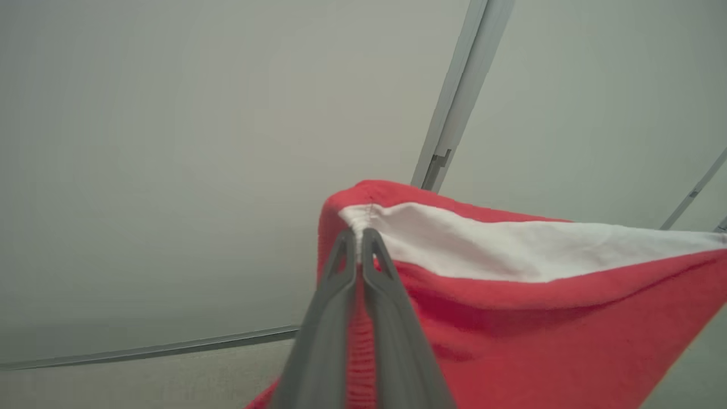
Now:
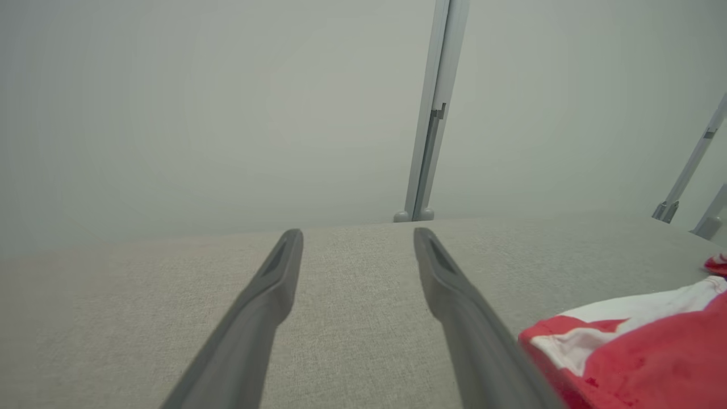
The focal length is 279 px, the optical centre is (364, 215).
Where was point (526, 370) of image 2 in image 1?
on the gripper
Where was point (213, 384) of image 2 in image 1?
on the gripper
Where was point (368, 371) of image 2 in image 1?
out of view
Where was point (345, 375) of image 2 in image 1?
out of view
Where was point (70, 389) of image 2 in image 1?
out of view
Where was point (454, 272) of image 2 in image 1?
on the gripper
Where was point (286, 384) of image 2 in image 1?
out of view
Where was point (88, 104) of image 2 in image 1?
out of view
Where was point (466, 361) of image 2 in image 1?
on the gripper
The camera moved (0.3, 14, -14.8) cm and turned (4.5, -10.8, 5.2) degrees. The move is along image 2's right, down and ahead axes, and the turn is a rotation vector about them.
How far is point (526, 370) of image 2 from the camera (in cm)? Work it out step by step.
Same point in image 1: it moves with the camera, so can't triangulate
Estimated depth: about 5.6 cm
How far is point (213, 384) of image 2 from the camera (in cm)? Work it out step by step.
Same point in image 1: it moves with the camera, so can't triangulate
Estimated depth: about 5.2 cm
